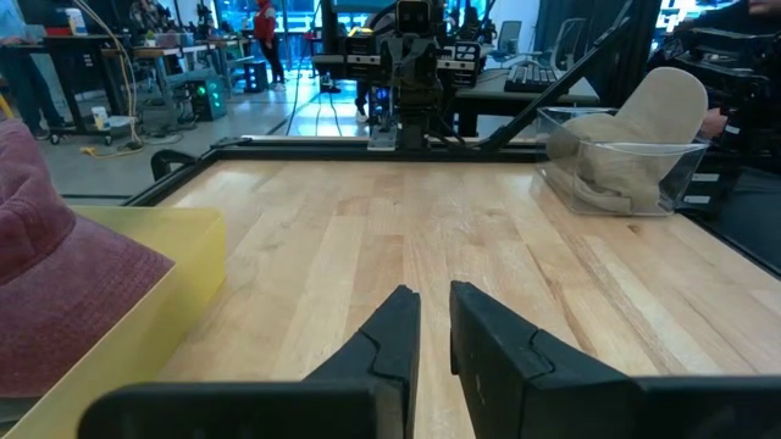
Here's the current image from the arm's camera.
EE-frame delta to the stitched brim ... 214 mm to the left; 73 mm down; 119 mm forward.
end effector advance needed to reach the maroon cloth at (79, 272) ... 136 mm.
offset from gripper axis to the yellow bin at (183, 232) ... 211 mm to the left; 80 mm down.
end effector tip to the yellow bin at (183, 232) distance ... 337 mm.
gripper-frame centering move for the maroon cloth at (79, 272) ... 220 mm to the left; 64 mm down.
